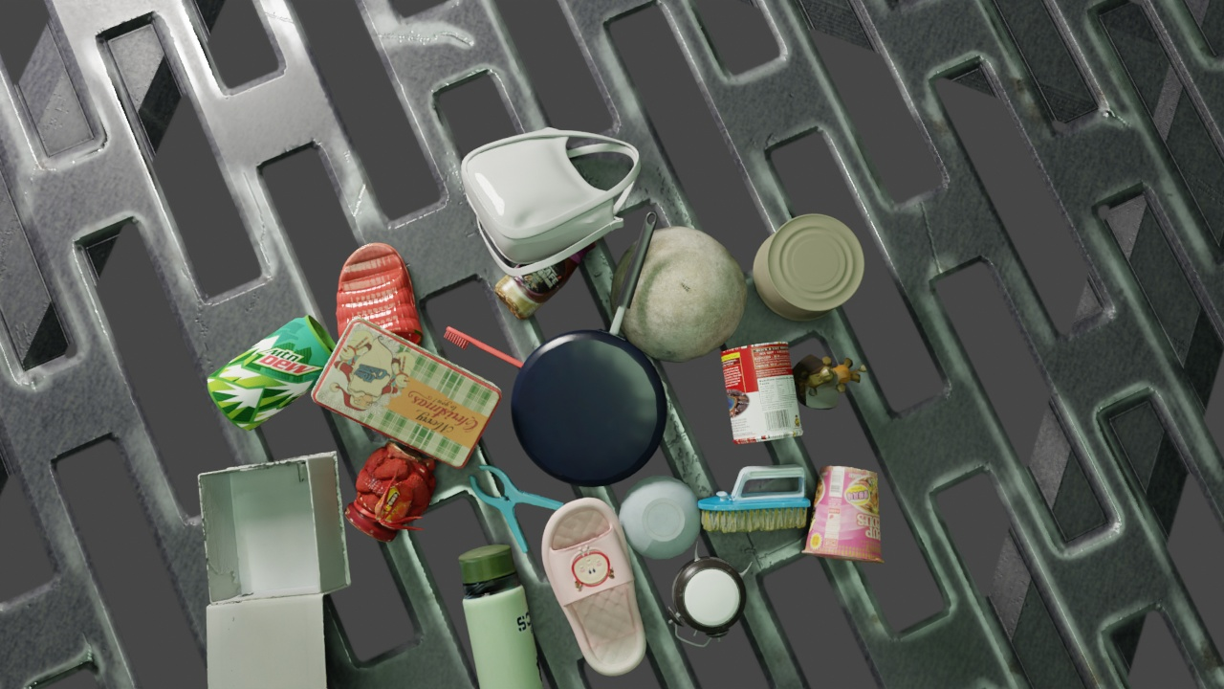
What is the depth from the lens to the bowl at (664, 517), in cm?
110.1
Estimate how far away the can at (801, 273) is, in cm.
112.6
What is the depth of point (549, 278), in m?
1.09
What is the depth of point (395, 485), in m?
1.02
